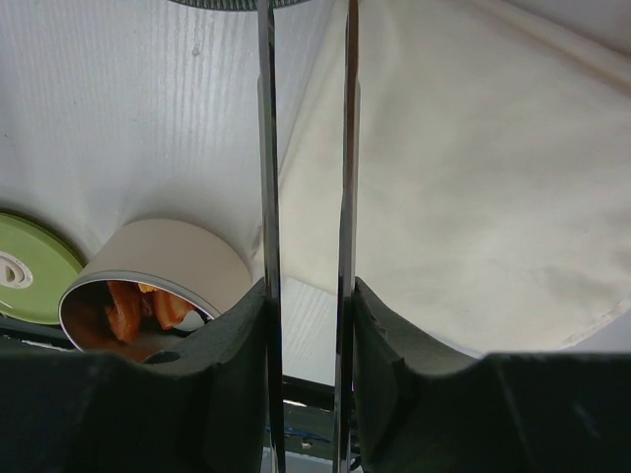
Query: Sliding the camera sideways to centre the lime-green lid at <40, 266>, which way should it move, left or right?
Result: Left.
Query: Suppose another picture is butted against this photo's left edge. Is the cream cloth at <494, 231> nearer that shared border than the opposite edge?
Result: No.
Query: In which direction, left or right, would the cream cloth at <494, 231> travel across the frame if it were taken away from the middle?
Result: Right.
